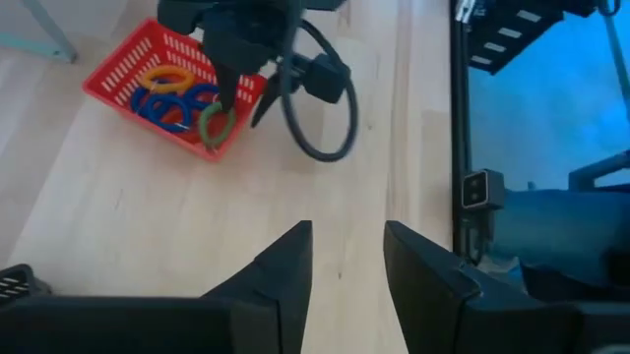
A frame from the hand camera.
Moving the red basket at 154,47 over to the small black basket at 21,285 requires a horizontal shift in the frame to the left.
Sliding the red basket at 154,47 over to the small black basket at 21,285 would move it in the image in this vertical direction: down.
